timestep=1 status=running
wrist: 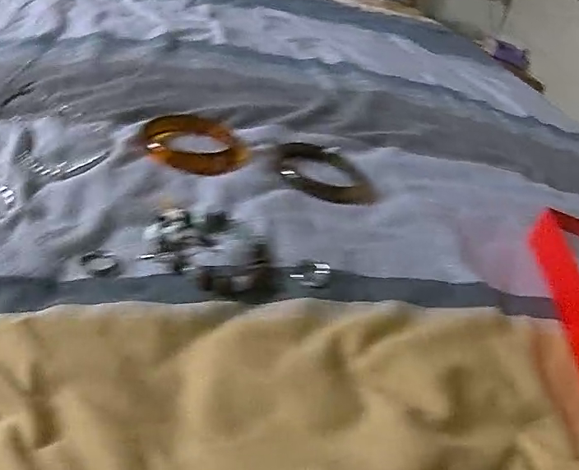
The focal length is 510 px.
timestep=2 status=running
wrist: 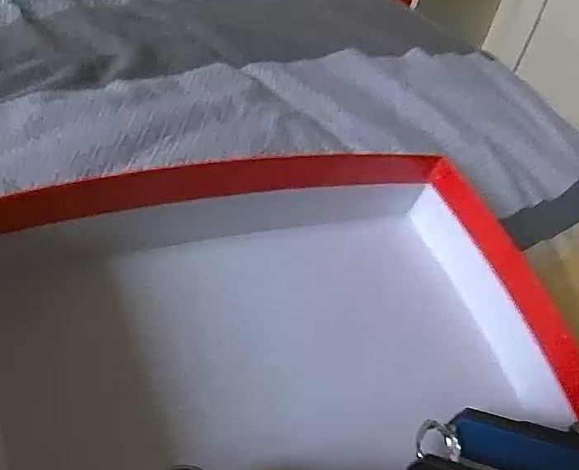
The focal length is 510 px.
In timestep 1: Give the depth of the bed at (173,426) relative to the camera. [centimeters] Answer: 18.9cm
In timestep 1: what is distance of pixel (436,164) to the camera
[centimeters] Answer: 48.3cm
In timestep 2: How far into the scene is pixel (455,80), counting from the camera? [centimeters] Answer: 41.8cm
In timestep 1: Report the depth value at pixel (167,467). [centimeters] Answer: 17.1cm
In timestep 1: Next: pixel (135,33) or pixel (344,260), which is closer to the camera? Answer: Pixel (344,260)
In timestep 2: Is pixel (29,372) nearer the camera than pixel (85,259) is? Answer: Yes
